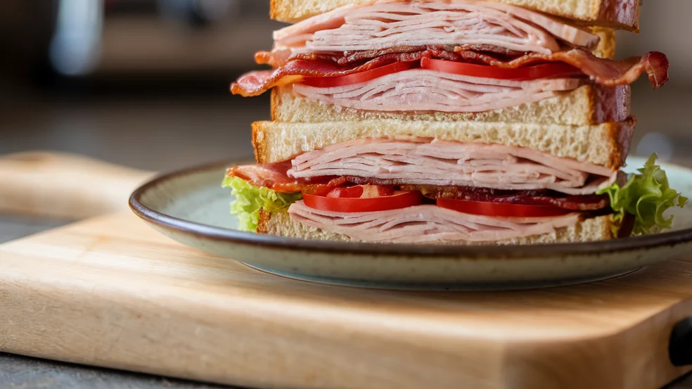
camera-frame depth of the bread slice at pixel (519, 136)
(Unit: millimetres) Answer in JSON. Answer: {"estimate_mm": 529}
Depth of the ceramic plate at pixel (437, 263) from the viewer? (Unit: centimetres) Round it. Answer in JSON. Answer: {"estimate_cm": 45}
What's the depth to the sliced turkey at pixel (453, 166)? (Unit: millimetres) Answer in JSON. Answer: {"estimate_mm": 530}
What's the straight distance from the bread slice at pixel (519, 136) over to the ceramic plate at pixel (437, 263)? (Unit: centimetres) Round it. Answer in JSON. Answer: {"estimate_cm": 9}
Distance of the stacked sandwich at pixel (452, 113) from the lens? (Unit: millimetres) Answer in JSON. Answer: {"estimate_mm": 539}
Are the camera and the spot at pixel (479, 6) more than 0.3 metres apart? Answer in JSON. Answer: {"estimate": true}
